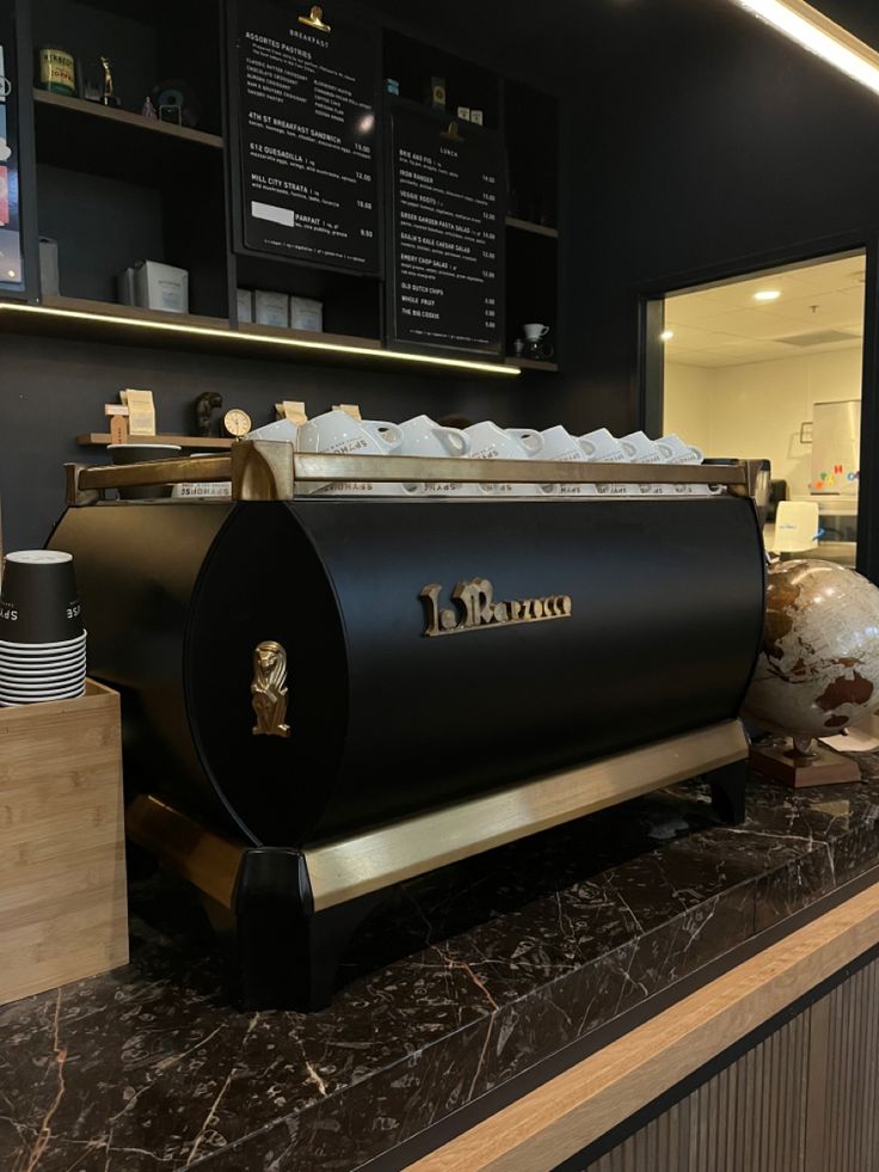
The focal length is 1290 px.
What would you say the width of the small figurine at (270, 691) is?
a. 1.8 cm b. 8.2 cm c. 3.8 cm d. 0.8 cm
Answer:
c.
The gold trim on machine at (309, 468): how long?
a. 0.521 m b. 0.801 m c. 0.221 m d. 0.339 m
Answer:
b.
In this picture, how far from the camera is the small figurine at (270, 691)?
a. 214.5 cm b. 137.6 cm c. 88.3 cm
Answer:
b.
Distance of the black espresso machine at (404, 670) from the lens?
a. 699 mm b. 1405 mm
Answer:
b.
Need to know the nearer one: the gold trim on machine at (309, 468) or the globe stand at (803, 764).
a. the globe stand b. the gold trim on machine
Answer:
b.
